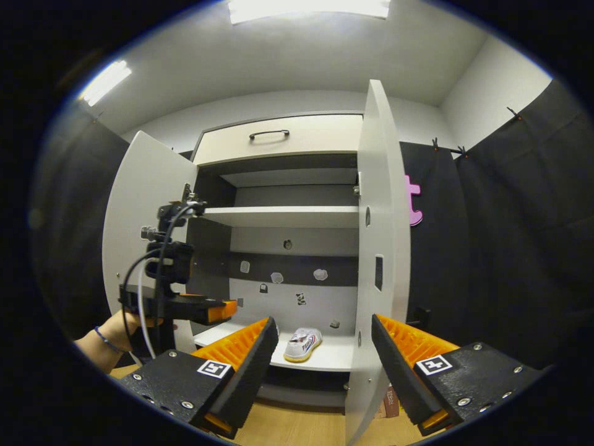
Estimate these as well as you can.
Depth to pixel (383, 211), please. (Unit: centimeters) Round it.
19
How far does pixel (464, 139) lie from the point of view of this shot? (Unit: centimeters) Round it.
104
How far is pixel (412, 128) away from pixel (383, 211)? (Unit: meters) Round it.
1.72
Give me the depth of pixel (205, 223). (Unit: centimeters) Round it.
60
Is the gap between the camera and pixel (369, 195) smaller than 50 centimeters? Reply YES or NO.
YES
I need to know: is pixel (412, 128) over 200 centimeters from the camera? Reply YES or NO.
NO
